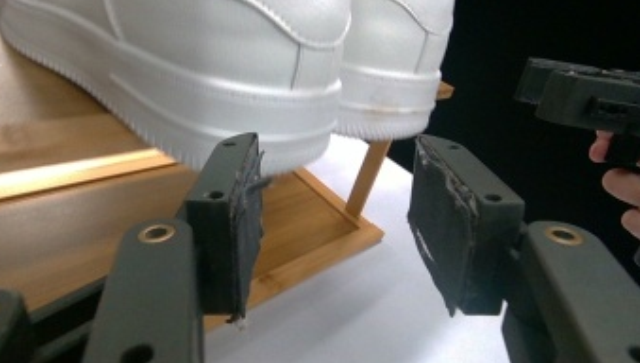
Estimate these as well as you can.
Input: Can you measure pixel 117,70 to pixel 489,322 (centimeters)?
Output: about 40.7 centimeters
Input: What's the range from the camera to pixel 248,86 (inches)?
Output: about 5.8 inches
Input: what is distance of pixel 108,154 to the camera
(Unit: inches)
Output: about 6.7 inches
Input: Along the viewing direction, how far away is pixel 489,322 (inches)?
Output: about 16.6 inches
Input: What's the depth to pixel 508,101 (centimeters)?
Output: about 111.2 centimeters
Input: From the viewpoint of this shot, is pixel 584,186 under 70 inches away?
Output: yep
